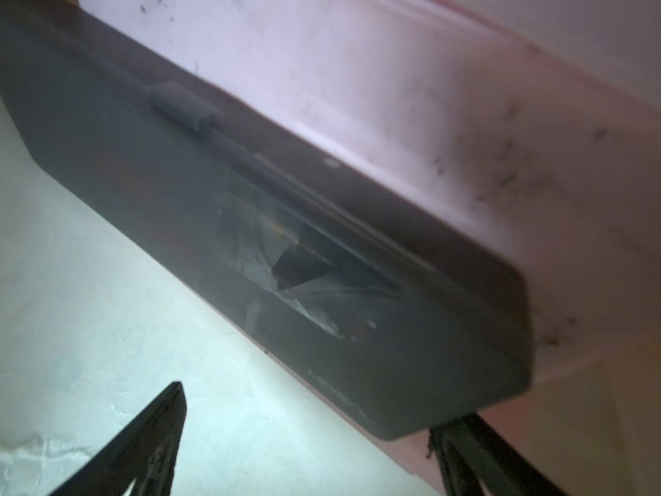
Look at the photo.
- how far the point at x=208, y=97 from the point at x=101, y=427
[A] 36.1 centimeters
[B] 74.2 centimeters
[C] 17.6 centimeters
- C
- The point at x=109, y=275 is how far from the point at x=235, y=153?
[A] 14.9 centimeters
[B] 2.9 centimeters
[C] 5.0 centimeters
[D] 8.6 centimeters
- A
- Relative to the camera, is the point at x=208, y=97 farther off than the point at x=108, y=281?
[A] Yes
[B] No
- B
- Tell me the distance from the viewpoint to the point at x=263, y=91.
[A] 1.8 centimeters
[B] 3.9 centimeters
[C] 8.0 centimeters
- C
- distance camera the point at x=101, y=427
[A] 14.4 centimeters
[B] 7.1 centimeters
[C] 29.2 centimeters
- A
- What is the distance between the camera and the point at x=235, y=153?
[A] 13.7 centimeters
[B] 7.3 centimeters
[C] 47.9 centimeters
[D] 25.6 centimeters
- B
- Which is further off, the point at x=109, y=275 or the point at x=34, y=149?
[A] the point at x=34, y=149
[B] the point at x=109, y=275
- B
